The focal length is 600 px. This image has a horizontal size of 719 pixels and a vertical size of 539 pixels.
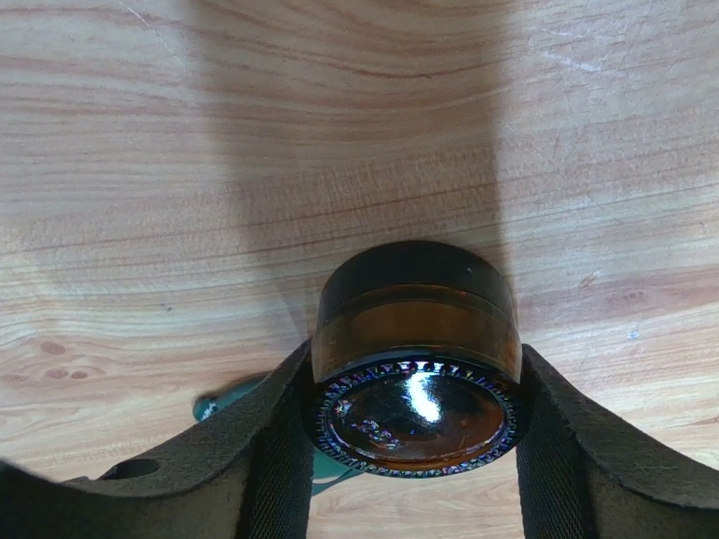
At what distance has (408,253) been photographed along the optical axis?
0.124m

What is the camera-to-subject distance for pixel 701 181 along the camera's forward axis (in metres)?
0.115

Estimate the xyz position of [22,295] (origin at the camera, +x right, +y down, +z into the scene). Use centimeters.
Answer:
(-7.5, 0.6, 14.1)

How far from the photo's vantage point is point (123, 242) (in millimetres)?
130

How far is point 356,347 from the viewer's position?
0.110m

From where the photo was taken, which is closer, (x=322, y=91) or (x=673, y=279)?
(x=322, y=91)

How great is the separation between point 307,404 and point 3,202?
7.1 centimetres

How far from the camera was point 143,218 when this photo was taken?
0.410ft

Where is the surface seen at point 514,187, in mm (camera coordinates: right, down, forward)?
(31, -17, 117)

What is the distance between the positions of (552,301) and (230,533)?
0.096m

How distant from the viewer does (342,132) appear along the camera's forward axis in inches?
4.33

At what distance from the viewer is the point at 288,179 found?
11.7 cm

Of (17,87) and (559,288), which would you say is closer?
(17,87)

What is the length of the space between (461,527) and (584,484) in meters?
0.174

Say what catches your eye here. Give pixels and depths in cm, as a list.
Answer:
- brown jar (418,313): 11.0 cm

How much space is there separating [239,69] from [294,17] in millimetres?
13

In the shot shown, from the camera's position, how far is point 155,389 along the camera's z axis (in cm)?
16.6

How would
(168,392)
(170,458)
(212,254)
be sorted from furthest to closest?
(168,392) → (212,254) → (170,458)
